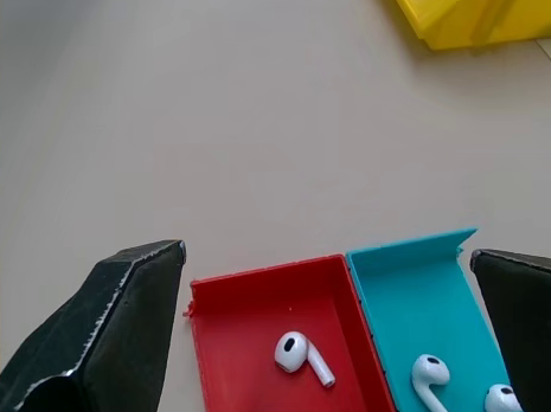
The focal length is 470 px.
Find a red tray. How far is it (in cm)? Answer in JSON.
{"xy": [242, 311], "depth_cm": 22.0}
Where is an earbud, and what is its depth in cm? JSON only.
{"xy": [500, 403], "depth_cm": 20.4}
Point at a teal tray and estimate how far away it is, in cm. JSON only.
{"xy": [421, 276], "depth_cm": 23.9}
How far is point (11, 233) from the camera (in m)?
0.230
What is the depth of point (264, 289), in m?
0.215
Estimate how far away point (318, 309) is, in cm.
22.5
